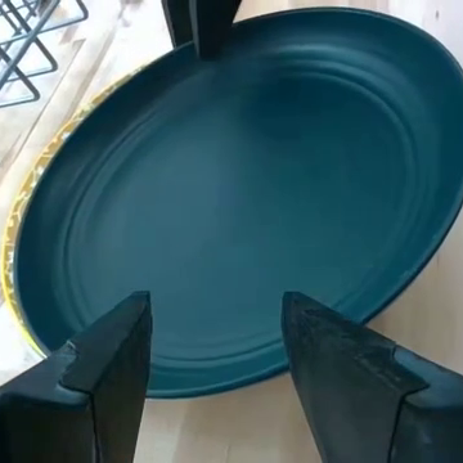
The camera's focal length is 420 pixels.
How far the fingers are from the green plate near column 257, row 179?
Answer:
10.8 centimetres.
